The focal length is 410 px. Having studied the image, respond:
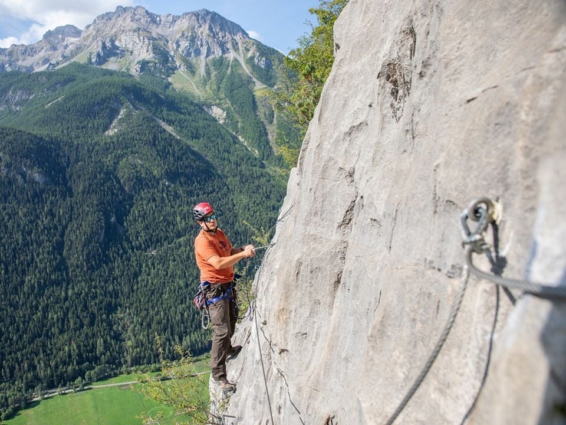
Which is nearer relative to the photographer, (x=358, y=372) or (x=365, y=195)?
(x=358, y=372)

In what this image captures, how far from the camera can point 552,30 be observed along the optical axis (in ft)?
9.00

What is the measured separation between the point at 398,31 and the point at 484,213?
12.6ft

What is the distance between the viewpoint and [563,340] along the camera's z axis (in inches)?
66.1

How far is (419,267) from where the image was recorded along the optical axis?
367 centimetres

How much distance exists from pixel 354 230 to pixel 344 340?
5.23 feet

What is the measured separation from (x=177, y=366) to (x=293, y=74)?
23.2m

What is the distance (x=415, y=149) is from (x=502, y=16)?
4.89 feet

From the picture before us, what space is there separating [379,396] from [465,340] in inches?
47.5

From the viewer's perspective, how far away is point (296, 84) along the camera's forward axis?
901 inches

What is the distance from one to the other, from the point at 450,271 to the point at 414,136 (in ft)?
6.27

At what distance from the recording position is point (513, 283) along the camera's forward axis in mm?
1999

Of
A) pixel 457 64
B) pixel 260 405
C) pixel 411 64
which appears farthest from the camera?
pixel 260 405

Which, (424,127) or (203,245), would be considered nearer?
(424,127)

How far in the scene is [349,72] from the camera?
7.25 m

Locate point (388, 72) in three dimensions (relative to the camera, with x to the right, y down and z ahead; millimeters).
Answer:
(1473, -1949, 5770)

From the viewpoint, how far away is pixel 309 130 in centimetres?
902

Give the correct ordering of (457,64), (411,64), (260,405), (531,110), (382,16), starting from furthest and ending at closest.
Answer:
(260,405) → (382,16) → (411,64) → (457,64) → (531,110)

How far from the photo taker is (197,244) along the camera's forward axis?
7941 mm

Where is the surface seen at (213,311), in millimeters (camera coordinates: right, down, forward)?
(-1361, 1940, 8141)

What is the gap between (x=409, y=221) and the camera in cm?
411

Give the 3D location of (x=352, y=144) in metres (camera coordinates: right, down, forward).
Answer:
(1.13, -1.09, 6.68)

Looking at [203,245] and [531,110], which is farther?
[203,245]
